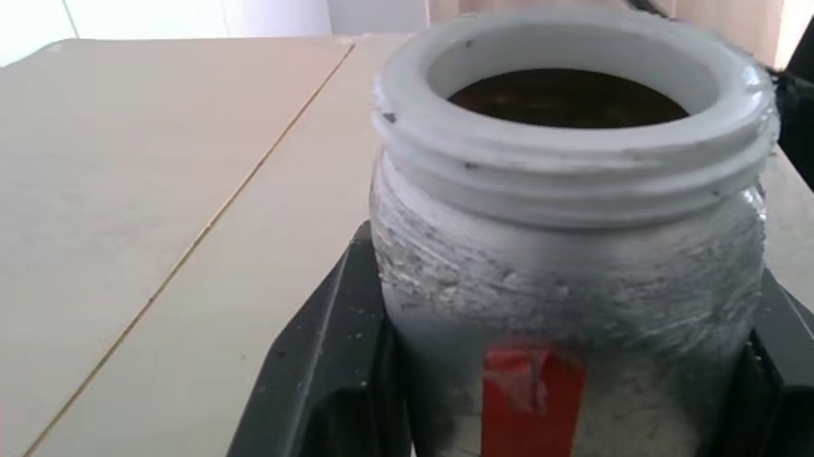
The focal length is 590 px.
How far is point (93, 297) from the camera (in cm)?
32.7
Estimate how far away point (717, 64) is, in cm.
6.2
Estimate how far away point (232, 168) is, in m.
0.451
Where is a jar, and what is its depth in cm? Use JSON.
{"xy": [572, 256], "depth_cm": 5.4}
